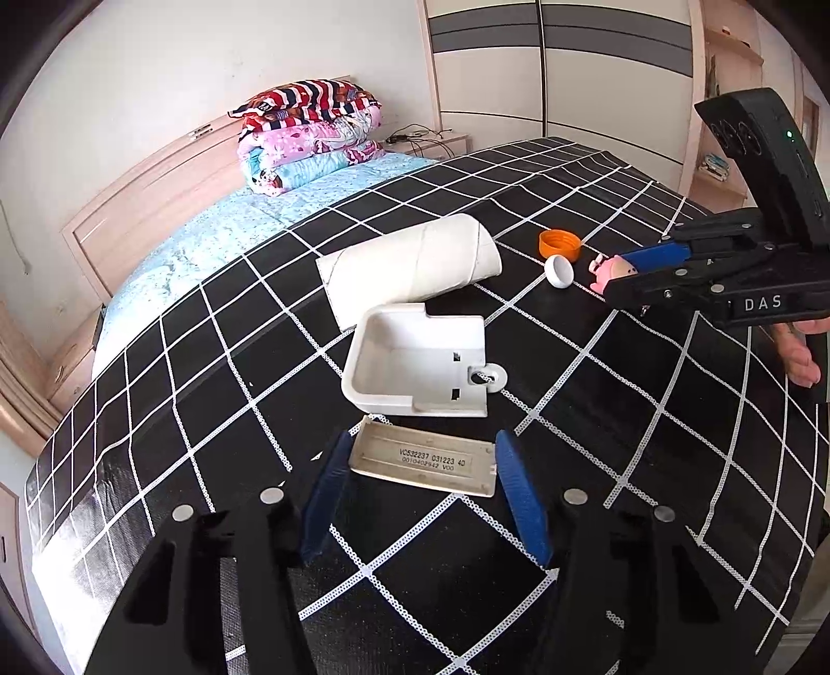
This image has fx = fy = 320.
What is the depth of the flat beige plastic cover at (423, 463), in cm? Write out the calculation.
Real size ≈ 2.1 cm
Opposite edges: (419, 487), (430, 432)
Size in the image = √((430 - 419)² + (487 - 432)²) = 56 px
Distance = focal length · real size / size in the image = 320 · 2.1 / 56 = 12.0 cm
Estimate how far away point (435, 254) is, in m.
0.153
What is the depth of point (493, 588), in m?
0.081
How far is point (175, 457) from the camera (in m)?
0.118
